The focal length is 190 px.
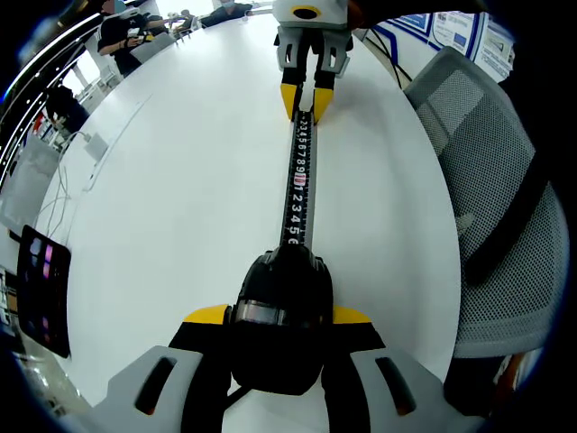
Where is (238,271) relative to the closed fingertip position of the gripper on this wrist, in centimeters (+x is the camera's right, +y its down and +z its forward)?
(-4.4, -1.2, 4.9)

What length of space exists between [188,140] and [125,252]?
0.571 ft

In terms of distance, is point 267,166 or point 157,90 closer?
point 267,166

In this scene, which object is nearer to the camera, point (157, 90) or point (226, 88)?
point (226, 88)

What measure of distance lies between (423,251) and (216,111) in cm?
33.6

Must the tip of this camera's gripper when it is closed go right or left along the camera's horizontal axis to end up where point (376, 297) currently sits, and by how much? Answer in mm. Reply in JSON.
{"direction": "right", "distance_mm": 82}

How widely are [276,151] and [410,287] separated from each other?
0.677ft

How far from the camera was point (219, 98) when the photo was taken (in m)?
0.267

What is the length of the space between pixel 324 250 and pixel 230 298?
95 mm

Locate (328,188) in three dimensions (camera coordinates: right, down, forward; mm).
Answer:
(46, -32, 190)

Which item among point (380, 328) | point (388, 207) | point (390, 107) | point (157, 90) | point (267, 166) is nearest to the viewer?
point (380, 328)

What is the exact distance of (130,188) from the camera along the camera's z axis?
21.1 cm

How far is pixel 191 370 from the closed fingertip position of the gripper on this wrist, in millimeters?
78

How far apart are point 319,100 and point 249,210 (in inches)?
5.96

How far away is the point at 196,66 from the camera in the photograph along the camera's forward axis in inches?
14.47

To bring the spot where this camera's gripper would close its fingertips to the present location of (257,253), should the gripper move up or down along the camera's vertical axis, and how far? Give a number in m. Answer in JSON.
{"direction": "up", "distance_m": 0.028}

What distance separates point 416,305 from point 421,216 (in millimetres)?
96

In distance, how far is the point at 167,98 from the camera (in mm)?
302

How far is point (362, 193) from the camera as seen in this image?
0.186 m

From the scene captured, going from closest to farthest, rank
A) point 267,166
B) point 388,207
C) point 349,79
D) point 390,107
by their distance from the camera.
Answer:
point 388,207
point 267,166
point 390,107
point 349,79

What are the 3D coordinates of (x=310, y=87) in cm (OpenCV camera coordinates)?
(4.5, -21.7, 25.9)

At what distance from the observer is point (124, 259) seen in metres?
0.170

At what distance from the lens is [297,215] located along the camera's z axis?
17.5 centimetres

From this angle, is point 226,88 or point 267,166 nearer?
point 267,166

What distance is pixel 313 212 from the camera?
0.588 feet

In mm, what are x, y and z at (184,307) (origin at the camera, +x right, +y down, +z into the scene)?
(-94, 83, 150)

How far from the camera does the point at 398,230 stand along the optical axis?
0.558ft
